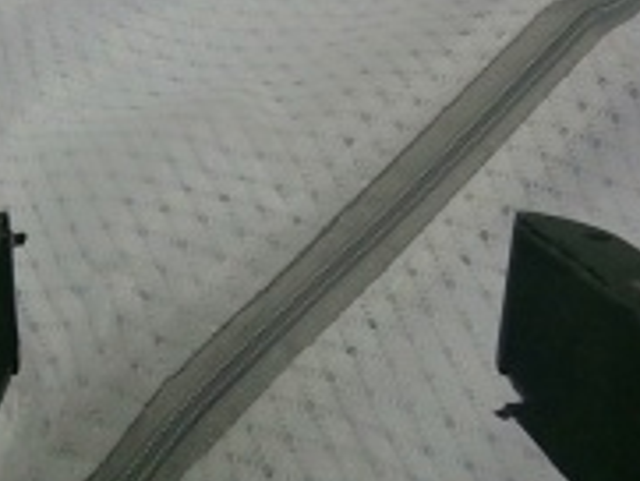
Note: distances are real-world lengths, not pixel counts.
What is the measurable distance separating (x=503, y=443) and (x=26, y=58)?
0.412 ft

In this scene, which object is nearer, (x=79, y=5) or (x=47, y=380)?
(x=47, y=380)

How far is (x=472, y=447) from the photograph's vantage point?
137mm

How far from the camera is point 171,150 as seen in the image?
0.157m

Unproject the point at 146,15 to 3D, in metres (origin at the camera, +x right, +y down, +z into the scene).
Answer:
(-0.041, -0.053, 0.175)

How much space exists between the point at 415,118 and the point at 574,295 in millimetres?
86

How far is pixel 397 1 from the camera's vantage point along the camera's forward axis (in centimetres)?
18.8

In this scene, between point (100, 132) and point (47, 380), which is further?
point (100, 132)

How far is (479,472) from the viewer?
13.5 centimetres

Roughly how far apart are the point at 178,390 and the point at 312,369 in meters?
0.024

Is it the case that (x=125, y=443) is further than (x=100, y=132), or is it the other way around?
(x=100, y=132)

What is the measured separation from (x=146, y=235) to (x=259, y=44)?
0.057 m

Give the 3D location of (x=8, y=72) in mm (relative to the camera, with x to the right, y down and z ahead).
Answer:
(-69, -37, 161)

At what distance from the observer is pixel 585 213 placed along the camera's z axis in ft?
0.550

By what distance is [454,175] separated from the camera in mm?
165

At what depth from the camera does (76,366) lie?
0.130 m

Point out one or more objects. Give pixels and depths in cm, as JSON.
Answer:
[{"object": "zipper", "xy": [373, 245], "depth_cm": 15.3}]

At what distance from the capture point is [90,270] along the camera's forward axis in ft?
0.457
